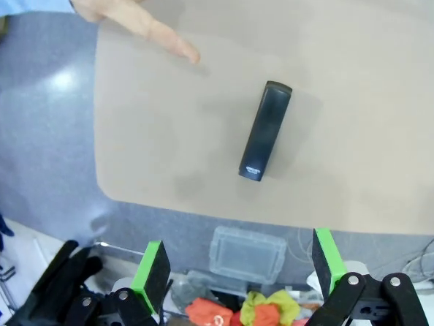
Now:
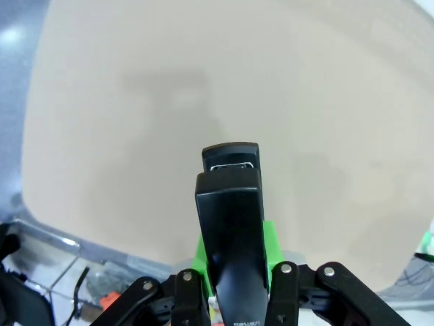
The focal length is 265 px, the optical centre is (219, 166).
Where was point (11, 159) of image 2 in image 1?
[86, 187]
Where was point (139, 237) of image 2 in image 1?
[202, 194]
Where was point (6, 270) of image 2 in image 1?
[90, 291]
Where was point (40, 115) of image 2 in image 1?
[107, 106]
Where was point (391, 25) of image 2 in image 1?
out of view
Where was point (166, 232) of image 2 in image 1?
[225, 185]
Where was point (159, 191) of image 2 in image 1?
[213, 147]
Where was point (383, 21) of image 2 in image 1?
out of view
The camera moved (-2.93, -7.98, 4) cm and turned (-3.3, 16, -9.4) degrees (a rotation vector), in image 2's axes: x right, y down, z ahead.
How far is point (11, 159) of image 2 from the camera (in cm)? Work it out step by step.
Same point in image 1: (86, 187)
Lens distortion: too large to triangulate
Estimated depth ≈ 117.8 cm
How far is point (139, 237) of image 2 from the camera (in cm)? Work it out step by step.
Same point in image 1: (202, 194)
Lens distortion: too large to triangulate
Estimated depth ≈ 30.4 cm
